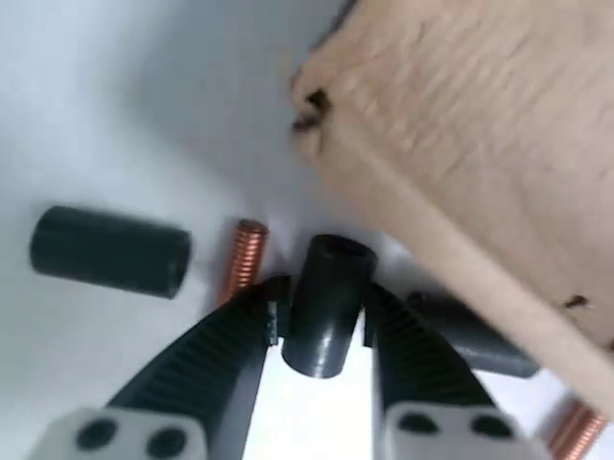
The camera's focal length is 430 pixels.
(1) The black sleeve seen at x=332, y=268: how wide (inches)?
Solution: 0.7 inches wide.
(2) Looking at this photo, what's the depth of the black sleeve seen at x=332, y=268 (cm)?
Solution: Roughly 10.3 centimetres.
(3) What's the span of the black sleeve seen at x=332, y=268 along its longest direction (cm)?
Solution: 3.6 centimetres.
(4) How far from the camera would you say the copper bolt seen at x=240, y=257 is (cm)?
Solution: About 10.6 centimetres.
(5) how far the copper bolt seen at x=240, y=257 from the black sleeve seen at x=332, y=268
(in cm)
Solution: 2.3 centimetres or so.
